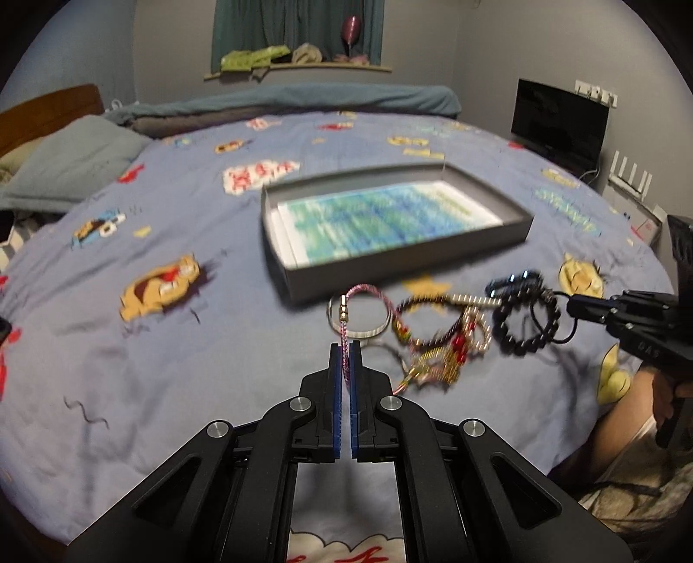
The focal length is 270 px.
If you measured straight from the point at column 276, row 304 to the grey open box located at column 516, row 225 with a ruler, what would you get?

26.3 centimetres

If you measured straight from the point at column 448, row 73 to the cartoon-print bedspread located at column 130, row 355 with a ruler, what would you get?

299.3 centimetres

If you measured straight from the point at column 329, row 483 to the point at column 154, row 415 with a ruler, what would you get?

12.5 centimetres

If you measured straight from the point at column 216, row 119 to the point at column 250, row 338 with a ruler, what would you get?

114.1 centimetres

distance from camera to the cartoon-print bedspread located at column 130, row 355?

15.7 centimetres

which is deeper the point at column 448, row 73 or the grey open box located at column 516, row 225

the point at column 448, row 73

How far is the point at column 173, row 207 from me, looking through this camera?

34.5 centimetres

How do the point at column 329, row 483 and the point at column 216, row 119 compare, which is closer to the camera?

the point at column 329, row 483

